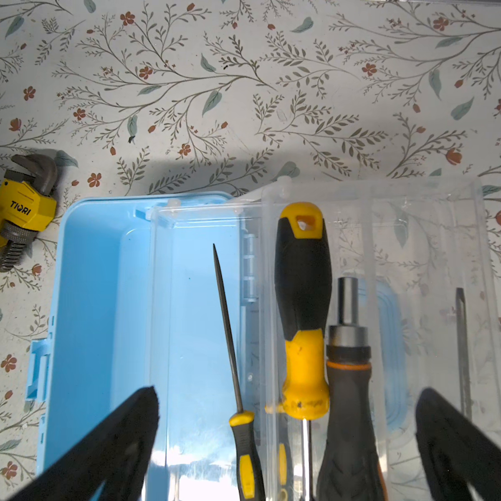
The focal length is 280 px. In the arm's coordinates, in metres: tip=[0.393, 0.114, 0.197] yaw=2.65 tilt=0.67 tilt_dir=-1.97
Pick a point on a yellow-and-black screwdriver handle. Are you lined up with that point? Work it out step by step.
Yellow-and-black screwdriver handle: pixel (249, 466)
Spot straight below the gripper: (291, 368)
Gap right in the image ≈ -0.031 m
Gap up in the image ≈ -0.065 m
Image right, in the arm's axes = (cos(yaw), sin(yaw)) = (cos(2.65), sin(2.65)) = (-0.882, 0.472)
Image up, in the arm's axes = (-sin(yaw), cos(yaw)) = (-0.472, -0.882)
Move = gap right × image right + gap up × image up = -0.031 × (-0.882, 0.472) + (-0.065) × (-0.472, -0.882) = (0.058, 0.043) m
Target = tip + move = (0.393, 0.114) + (0.058, 0.043) = (0.451, 0.157) m
Length of the move = √(0.058² + 0.043²) = 0.072 m
Lined up (within 0.02 m)? 0.072 ≥ 0.02, so no
